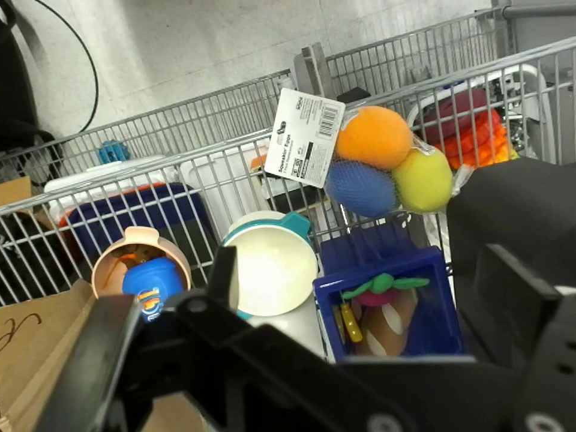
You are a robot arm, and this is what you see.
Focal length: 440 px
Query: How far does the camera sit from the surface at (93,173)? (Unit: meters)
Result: I'd say 0.954 metres.
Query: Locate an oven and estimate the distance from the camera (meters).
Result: There isn't an oven in this view.
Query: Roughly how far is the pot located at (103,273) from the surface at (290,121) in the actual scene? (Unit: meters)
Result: Looks like 0.296 metres.
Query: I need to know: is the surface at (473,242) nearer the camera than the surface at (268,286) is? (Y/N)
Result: Y.
